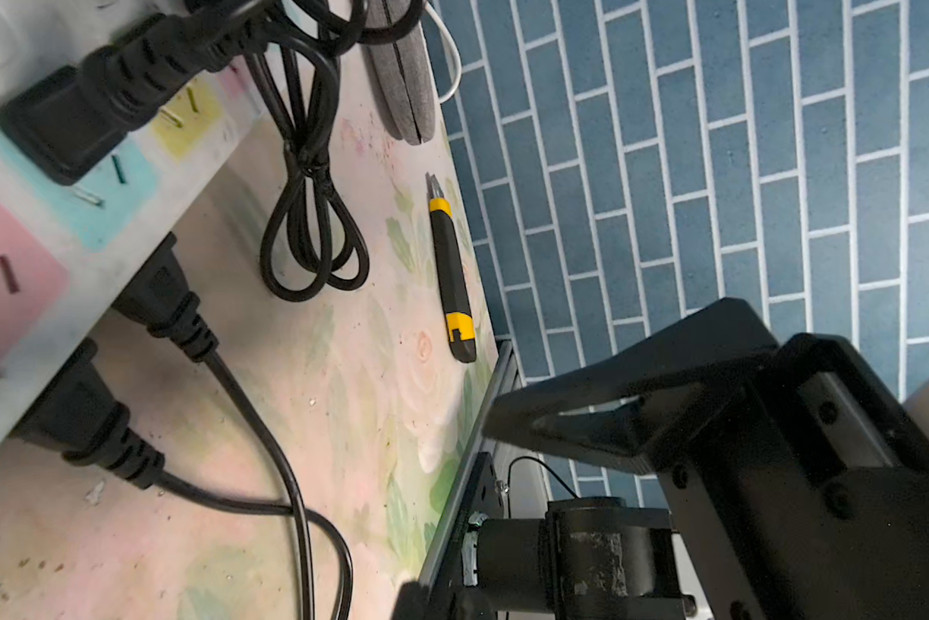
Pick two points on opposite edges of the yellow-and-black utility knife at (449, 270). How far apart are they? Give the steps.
Physical span ≈ 16.1 cm
Opposite edges: (434, 176), (465, 362)
Span in the image = sqrt((465 - 434)^2 + (362 - 176)^2) = 189 px
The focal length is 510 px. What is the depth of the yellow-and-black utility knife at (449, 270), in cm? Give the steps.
Depth = focal length * physical span / span in the image = 510 * 16.1 / 189 = 43.4 cm
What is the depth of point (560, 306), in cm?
66.2
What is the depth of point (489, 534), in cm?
39.6
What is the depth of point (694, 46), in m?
0.514
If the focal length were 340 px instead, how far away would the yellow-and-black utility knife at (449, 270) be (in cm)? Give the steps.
Depth = focal length * physical span / span in the image = 340 * 16.1 / 189 = 29.0 cm
